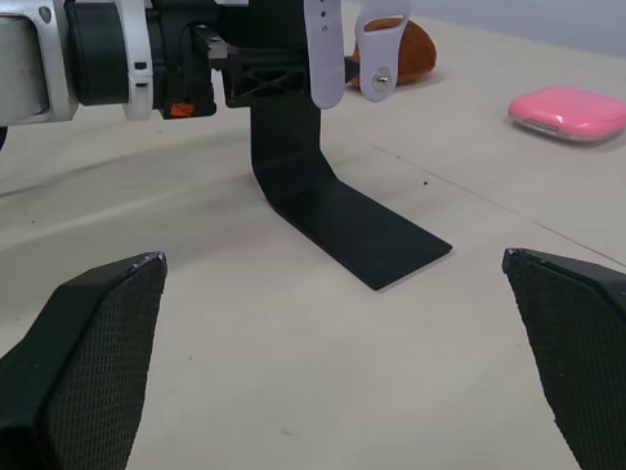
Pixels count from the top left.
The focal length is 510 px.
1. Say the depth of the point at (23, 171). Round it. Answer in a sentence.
The depth of the point at (23, 171) is 35cm.
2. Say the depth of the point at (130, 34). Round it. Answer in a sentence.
The depth of the point at (130, 34) is 22cm.
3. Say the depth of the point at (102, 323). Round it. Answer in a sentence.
The depth of the point at (102, 323) is 7cm.
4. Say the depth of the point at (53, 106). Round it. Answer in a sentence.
The depth of the point at (53, 106) is 23cm.
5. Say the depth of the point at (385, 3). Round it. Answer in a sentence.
The depth of the point at (385, 3) is 24cm.
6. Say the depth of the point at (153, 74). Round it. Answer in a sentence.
The depth of the point at (153, 74) is 23cm.
